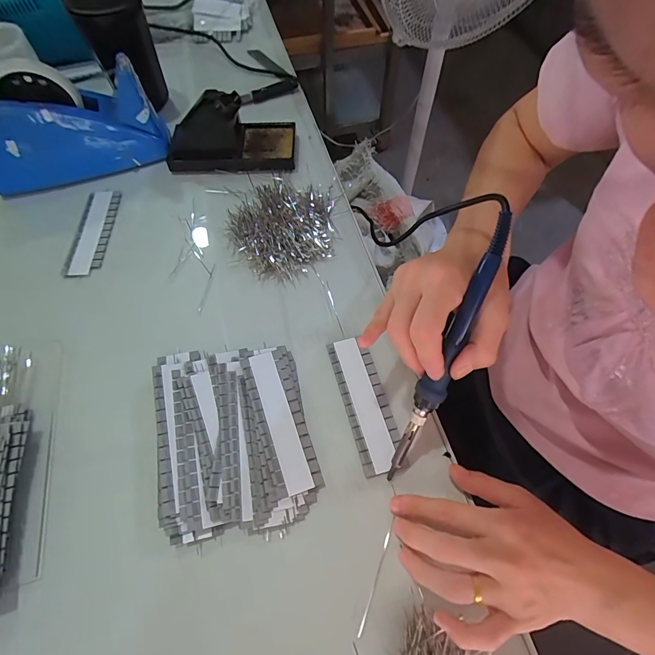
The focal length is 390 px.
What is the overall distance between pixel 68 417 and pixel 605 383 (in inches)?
17.71

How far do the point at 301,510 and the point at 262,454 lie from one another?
2.12 inches

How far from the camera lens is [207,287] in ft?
1.382

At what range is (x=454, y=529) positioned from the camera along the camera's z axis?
0.280 meters

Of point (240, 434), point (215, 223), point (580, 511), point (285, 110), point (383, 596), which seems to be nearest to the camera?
point (383, 596)

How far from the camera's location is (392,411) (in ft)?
1.139

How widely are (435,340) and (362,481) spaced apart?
0.141 m

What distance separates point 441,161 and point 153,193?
4.943ft

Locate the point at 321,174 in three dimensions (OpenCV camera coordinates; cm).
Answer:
(-0.8, -19.5, 49.6)

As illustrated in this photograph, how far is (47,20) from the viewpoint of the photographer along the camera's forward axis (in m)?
0.555

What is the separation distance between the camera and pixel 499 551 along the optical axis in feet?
0.853

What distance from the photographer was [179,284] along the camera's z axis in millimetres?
423

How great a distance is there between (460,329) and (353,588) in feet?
0.673

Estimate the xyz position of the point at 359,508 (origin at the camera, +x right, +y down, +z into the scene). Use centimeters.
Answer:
(2.6, 14.5, 31.3)

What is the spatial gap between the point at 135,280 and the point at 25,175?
0.200 m

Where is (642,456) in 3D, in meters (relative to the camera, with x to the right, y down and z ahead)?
(0.280, 0.115, 0.346)

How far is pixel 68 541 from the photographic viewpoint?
1.002 ft

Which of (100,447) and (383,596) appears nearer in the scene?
(383,596)

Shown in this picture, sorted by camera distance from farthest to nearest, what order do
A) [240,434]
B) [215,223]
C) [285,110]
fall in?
[285,110]
[215,223]
[240,434]

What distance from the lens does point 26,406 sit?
348mm

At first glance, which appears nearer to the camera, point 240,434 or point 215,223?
point 240,434

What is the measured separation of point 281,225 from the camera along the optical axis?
445 millimetres

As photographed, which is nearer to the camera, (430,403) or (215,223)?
(430,403)
